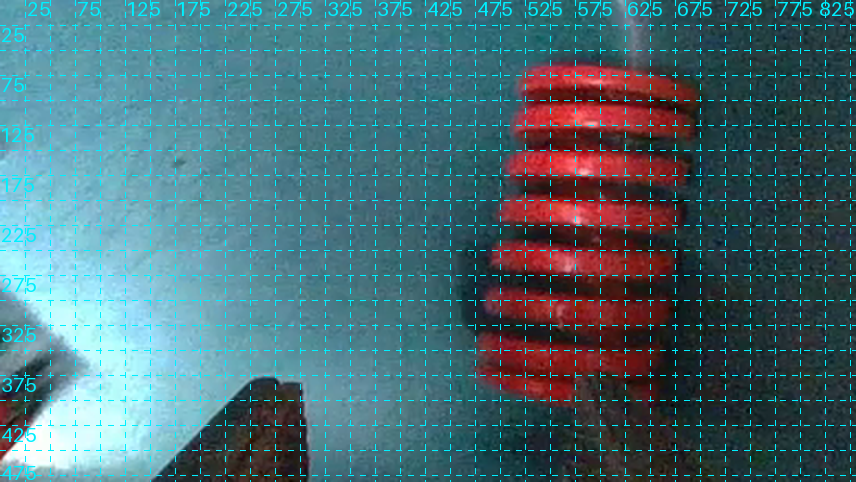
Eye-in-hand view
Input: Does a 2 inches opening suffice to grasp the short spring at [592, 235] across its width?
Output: yes
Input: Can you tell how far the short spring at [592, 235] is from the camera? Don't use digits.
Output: five inches
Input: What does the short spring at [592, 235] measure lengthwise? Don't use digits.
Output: two inches
